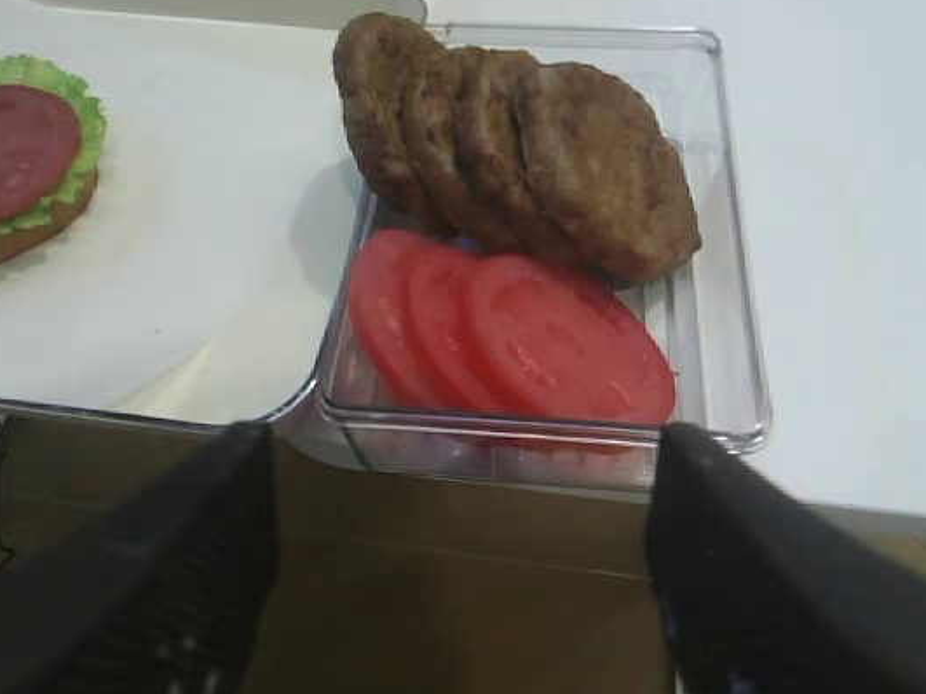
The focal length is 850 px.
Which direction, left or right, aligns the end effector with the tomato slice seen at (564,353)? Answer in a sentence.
In the photo, the tomato slice seen at (564,353) is found to the right of the gripper.

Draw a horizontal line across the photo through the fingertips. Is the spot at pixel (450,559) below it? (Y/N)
Y.

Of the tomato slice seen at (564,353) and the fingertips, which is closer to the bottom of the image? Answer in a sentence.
The fingertips are closer to the bottom edge than the tomato slice seen at (564,353).

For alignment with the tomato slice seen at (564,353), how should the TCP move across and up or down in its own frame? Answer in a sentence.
The sideways and vertical offset from the gripper's axis to the tomato slice seen at (564,353) is 33 millimetres to the right and 48 millimetres down.

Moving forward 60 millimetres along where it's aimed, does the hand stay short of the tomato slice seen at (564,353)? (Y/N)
Y

